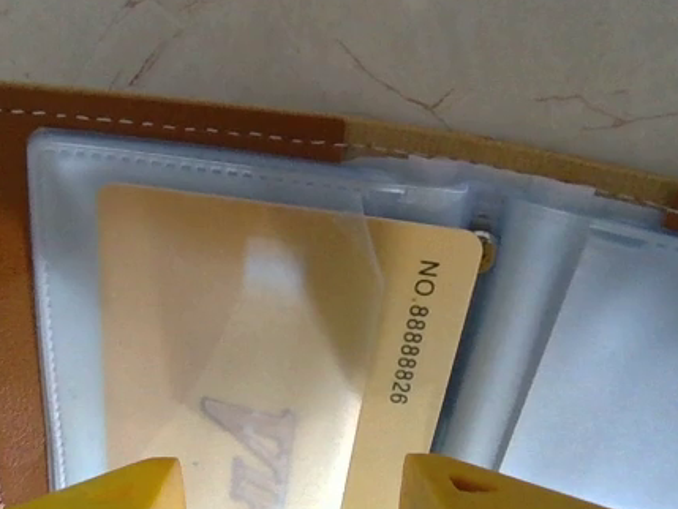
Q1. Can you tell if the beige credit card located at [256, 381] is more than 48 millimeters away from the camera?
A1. yes

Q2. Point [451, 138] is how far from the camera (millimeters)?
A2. 88

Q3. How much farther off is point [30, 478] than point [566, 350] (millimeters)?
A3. 24

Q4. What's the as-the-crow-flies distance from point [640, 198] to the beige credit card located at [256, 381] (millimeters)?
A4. 60

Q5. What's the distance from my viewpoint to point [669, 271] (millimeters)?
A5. 81

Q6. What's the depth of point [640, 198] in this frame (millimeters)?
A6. 83

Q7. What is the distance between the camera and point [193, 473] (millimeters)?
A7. 107

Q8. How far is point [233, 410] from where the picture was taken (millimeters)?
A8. 100

